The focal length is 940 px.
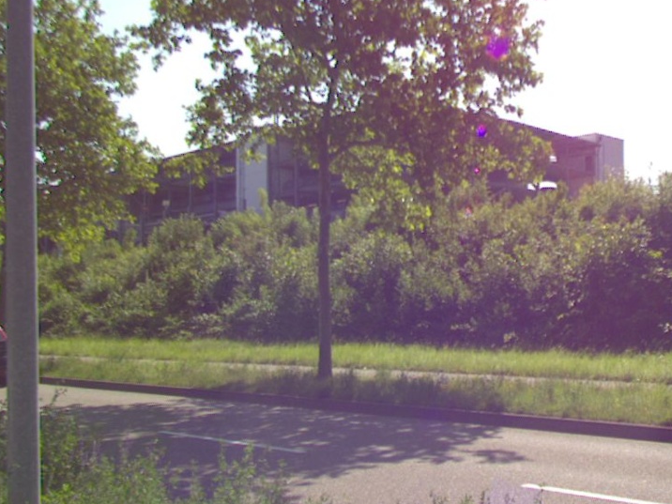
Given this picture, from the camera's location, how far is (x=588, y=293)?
25312 mm

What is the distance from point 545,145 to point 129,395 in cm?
939

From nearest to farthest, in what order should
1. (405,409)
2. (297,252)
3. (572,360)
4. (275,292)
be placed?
(405,409)
(572,360)
(275,292)
(297,252)

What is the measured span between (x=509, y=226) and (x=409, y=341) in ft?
20.0

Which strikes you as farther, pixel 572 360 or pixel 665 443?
pixel 572 360

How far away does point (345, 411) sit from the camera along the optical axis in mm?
14096

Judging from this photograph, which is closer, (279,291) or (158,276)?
(279,291)

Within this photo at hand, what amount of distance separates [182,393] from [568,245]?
17.1 m

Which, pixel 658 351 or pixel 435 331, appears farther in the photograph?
pixel 435 331

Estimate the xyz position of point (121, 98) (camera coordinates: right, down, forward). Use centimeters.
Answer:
(-633, -447, 2925)

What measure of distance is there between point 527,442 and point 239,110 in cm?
1143

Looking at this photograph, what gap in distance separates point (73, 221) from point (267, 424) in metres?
17.7

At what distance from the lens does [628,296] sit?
2491 centimetres

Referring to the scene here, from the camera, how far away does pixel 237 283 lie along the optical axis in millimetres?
42908

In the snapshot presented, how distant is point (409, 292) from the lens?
3098cm

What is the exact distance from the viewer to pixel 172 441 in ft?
37.3

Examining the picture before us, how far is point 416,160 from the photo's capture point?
17558 mm

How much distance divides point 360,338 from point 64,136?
444 inches

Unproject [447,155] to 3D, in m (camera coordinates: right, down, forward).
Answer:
(2.35, -1.97, 19.57)

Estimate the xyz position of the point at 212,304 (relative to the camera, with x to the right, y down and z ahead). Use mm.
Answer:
(-5201, 2228, 41146)

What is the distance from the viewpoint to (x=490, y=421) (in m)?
11.9

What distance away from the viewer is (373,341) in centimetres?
3231

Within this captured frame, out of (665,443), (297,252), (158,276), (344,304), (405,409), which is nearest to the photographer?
(665,443)
